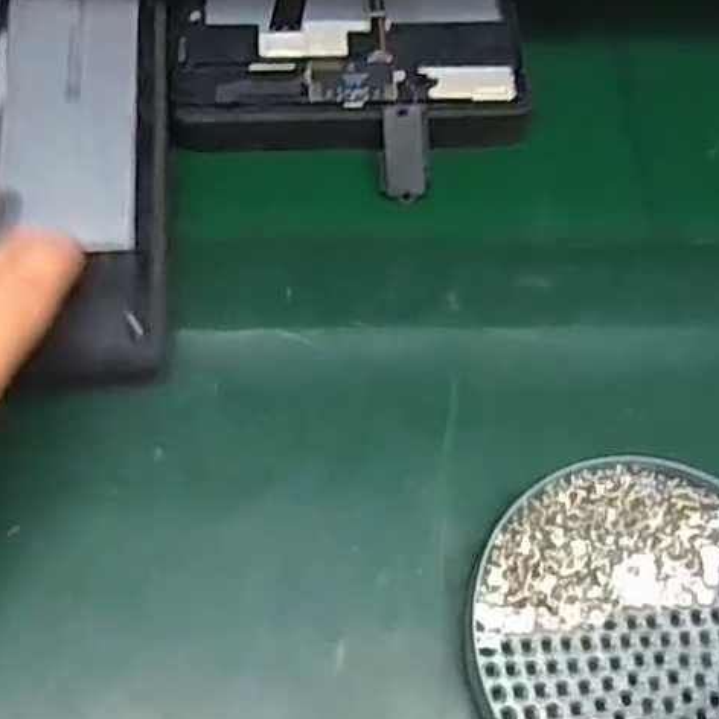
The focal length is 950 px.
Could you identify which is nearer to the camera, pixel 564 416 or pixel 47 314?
pixel 47 314

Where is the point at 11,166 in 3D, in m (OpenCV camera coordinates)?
(-0.135, -0.075, 0.358)

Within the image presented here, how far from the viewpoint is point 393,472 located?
34.4 centimetres

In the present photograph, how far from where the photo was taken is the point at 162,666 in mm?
315

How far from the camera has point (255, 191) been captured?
0.384m

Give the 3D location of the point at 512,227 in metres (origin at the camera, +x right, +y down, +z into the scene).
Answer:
(0.063, -0.055, 0.392)

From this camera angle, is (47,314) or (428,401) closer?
(47,314)

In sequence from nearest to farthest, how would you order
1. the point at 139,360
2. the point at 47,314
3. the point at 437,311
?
1. the point at 47,314
2. the point at 139,360
3. the point at 437,311

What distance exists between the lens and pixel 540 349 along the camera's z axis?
0.369 m

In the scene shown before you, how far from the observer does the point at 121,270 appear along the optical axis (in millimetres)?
338

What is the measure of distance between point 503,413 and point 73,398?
15.8 cm

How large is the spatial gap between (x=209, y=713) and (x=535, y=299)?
0.626 ft

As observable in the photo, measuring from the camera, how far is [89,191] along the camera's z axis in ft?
1.157

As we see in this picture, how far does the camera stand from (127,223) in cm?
34.7

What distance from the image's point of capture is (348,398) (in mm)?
353

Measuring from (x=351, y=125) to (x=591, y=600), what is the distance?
0.204 m

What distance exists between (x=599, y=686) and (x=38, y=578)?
18.6 cm

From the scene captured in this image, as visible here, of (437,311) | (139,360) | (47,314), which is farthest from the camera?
(437,311)

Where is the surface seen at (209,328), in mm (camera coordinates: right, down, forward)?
(-57, -12, 360)

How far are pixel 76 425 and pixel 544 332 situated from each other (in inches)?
7.06

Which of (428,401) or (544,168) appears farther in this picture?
(544,168)

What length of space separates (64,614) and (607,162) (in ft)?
0.921

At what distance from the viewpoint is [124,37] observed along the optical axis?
38.4 centimetres
